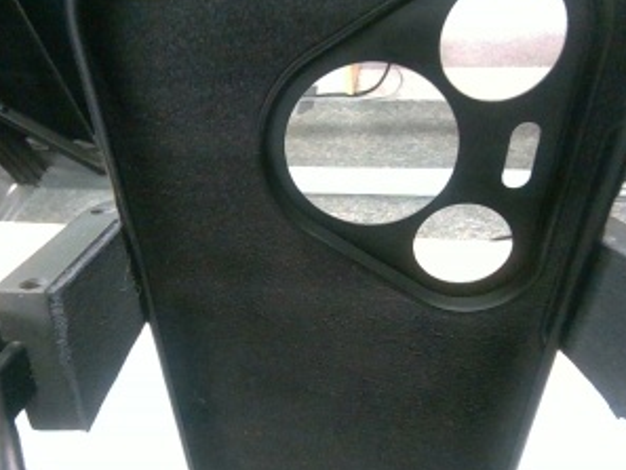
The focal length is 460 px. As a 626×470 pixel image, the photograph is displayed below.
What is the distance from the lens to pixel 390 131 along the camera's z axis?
54.03 inches

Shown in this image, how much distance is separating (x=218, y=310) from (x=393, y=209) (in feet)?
3.739

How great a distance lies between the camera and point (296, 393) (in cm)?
9.2

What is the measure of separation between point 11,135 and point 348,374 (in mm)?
1600

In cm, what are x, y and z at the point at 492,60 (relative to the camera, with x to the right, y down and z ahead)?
(57.5, -56.3, 147.2)

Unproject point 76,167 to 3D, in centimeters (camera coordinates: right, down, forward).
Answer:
(-76.2, -21.8, 145.4)

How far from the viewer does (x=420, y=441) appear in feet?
0.314

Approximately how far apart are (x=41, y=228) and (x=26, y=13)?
3.137 ft

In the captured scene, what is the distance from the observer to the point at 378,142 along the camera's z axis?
53.38 inches

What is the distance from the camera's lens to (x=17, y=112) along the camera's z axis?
4.315 ft

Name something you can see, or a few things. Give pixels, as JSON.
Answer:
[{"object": "case", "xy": [226, 239]}]

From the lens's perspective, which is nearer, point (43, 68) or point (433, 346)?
point (433, 346)

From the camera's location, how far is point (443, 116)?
4.516 feet

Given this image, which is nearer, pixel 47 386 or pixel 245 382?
pixel 47 386

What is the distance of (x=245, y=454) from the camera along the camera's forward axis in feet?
0.336

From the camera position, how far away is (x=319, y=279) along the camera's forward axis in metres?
0.078

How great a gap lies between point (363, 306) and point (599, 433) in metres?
0.263
